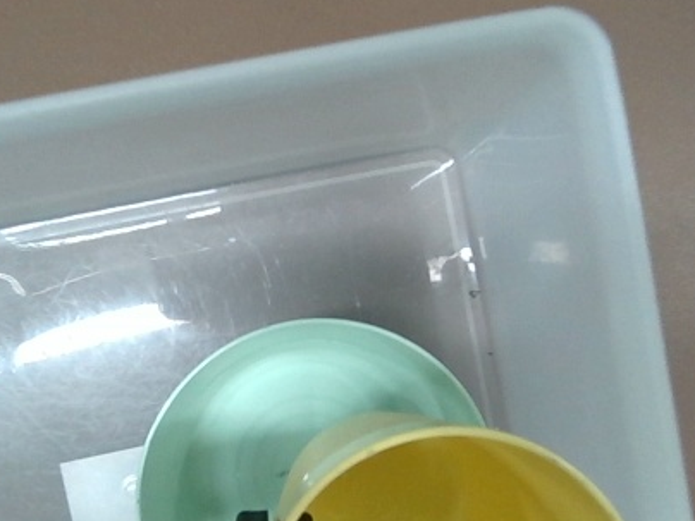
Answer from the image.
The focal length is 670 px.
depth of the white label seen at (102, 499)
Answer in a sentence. The camera is 24.8 cm from the white label seen at (102, 499).
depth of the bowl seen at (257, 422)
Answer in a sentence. The camera is 22.8 cm from the bowl seen at (257, 422).
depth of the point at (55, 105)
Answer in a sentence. The camera is 16.0 cm from the point at (55, 105).
